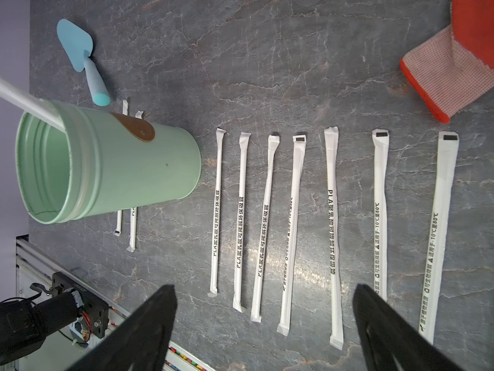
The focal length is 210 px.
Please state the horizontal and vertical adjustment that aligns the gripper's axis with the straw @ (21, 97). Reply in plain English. To line the gripper up with the straw @ (21, 97) in its own frame, it should move 179 millimetres to the left and 70 millimetres up.
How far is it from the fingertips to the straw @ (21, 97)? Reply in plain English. The straight-line distance between the gripper tips and the straw @ (21, 97) is 216 millimetres.
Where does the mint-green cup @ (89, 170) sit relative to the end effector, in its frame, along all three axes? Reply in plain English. In the tool frame, the mint-green cup @ (89, 170) is offset from the fingertips by 150 millimetres to the left, 15 millimetres up and 99 millimetres forward.
